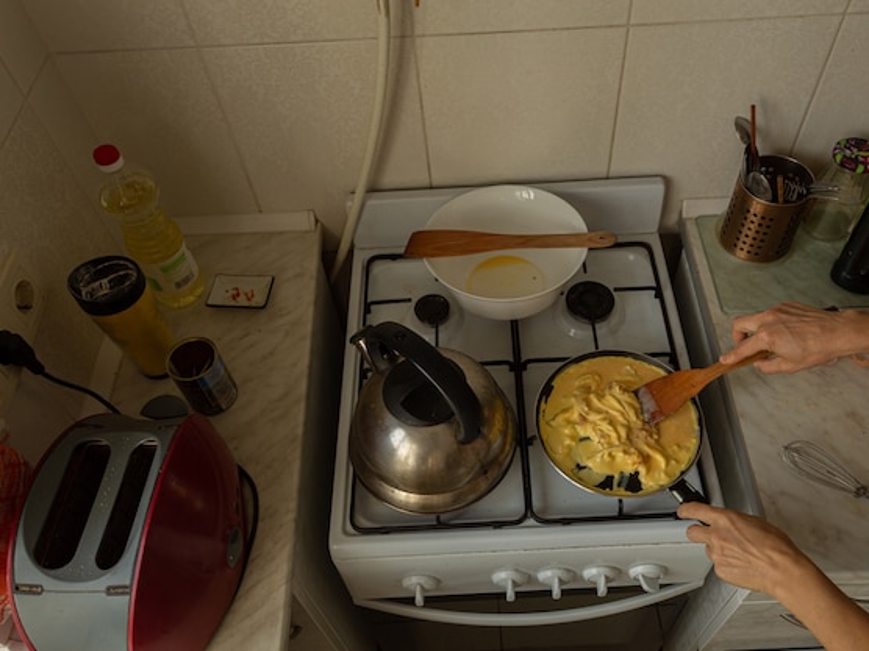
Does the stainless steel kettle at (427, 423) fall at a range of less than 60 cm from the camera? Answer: No.
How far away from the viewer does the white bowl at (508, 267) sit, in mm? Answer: Roughly 1321 mm from the viewpoint.
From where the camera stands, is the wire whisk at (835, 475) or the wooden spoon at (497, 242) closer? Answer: the wire whisk
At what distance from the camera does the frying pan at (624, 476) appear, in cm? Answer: 111.8 cm, roughly.
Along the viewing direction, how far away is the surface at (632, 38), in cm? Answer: I'd say 118.1 cm.
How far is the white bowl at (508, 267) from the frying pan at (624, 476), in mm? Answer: It's about 376 mm.
